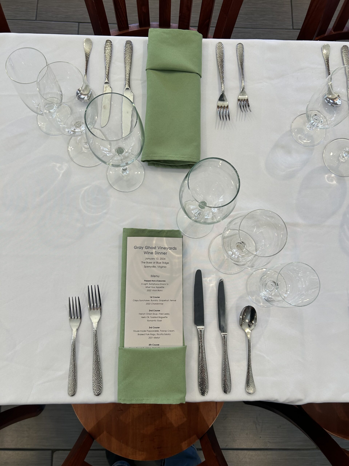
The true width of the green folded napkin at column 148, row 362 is 4.7 inches.
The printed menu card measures 4.1 inches across.
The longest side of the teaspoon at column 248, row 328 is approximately 6.4 inches.
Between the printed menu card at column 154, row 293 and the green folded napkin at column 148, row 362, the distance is 4.9 inches.
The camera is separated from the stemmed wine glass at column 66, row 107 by 30.6 inches.
